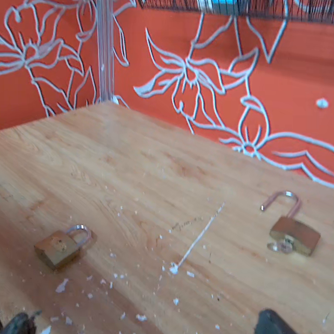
the shut brass padlock at 61,248 span (cm) = 8.0
distance from camera to the shut brass padlock at 61,248 (cm) = 37.8
